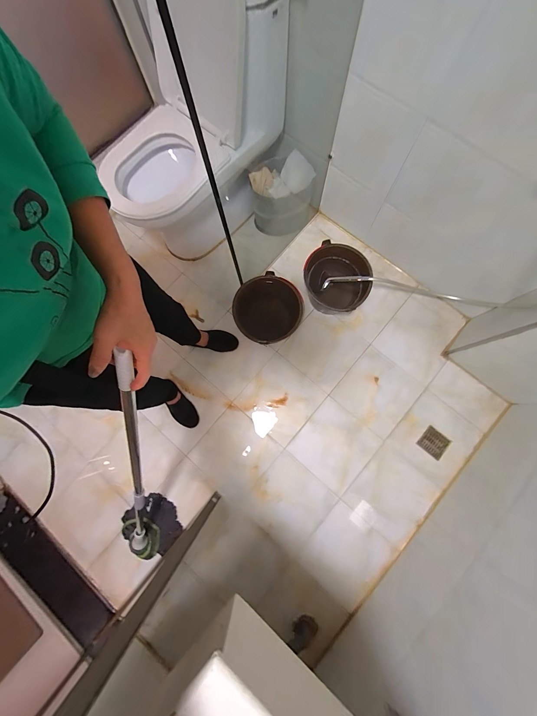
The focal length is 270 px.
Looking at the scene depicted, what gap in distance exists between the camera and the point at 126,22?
1.00 meters

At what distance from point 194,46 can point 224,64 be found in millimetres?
86

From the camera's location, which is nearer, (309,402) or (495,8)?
(495,8)

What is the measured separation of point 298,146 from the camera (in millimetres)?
1081

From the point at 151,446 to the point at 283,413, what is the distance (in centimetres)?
57.4

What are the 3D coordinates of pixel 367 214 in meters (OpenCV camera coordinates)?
(0.423, -0.612, 1.150)

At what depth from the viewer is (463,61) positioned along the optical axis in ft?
2.06

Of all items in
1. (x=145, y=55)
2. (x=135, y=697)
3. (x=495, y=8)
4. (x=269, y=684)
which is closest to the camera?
(x=269, y=684)

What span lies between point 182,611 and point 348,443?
908 millimetres

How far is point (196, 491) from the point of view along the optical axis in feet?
3.65

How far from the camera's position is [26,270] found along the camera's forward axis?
0.716 ft

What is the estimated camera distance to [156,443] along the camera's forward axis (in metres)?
1.14

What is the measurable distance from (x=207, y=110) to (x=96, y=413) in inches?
47.78

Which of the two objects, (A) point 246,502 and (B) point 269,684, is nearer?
(B) point 269,684

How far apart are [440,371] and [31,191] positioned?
4.428 feet

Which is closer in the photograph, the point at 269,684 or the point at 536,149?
the point at 269,684

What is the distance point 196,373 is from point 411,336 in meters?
0.96

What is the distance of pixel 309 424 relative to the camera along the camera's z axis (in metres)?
1.16

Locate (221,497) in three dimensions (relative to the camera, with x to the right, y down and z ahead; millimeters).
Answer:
(-193, 566, 1093)

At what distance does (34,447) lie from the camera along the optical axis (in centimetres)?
125.2

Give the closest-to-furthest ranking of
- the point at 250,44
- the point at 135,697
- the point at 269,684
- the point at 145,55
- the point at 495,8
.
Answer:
the point at 269,684
the point at 495,8
the point at 250,44
the point at 135,697
the point at 145,55

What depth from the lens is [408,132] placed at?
79.2 centimetres

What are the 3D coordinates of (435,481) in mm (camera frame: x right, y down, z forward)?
(686, 508, 1109)
